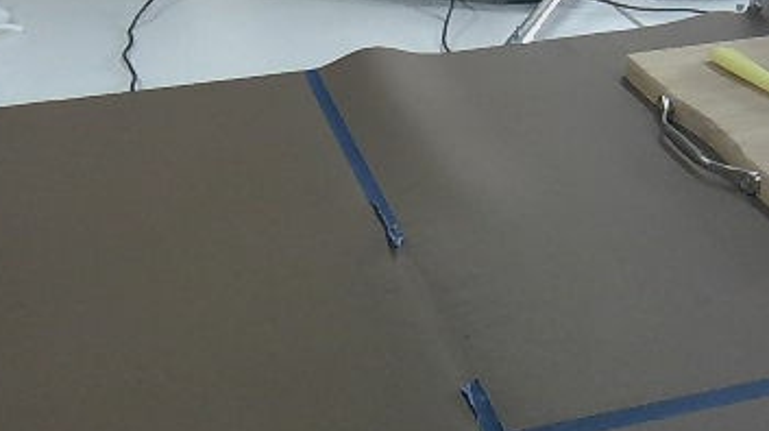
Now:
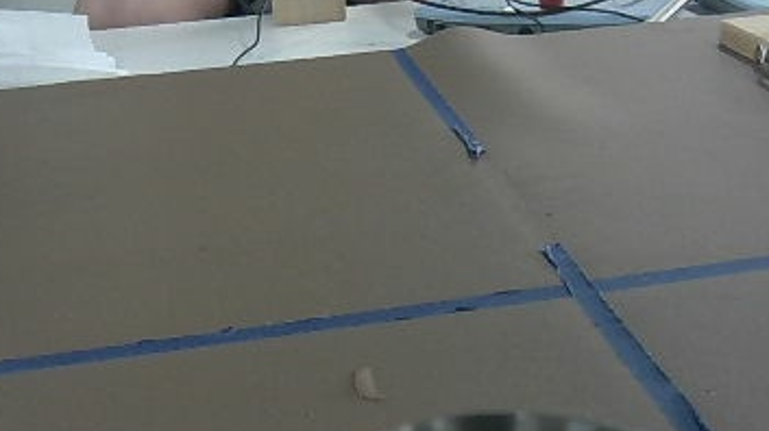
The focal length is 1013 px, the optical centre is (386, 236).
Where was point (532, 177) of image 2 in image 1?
[450, 280]
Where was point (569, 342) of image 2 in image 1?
out of view
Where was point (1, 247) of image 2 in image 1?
out of view
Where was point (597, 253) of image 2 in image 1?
[513, 394]
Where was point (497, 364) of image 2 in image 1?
out of view
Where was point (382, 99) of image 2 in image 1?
[300, 150]
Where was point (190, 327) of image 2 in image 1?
out of view
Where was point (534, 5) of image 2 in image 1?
out of view
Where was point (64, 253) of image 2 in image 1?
[0, 386]
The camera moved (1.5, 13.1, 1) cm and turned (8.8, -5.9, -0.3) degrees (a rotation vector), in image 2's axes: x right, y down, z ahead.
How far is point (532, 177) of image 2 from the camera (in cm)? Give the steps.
In image 1: (450, 280)
Lens distortion: small
Without the rotation = (450, 280) rotated by (-8.8, 5.9, 0.3) degrees = (558, 440)
Disparity in y = 440 − 177 = 263 px
Pixels from centre = 440 − 236 = 204 px
Depth = (focal length × move down − pixels from centre × move ahead) ÷ disparity = (1013 × 13.1 − 204 × 1) ÷ 263 = (13270.3 − 204) ÷ 263 = 13066.3 ÷ 263 = 49.7 cm
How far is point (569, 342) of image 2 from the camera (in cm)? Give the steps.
In image 1: out of view, so can't triangulate
Depth ≈ 35.3 cm
